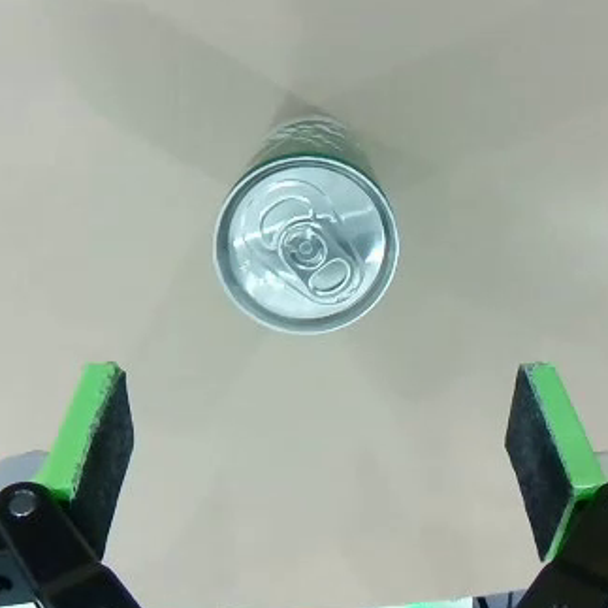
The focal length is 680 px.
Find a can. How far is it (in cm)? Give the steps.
Location: (305, 251)
Endpoints: (258, 155), (348, 322)
Size in the image = sqrt((348 - 258)**2 + (322 - 155)**2) = 190 px
Actual size ~ 5.5 cm
Distance from the camera = focal length * actual size / size in the image = 680 * 5.5 / 190 = 19.7 cm
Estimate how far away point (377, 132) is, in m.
0.317
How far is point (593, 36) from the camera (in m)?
0.310
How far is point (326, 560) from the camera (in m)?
0.371
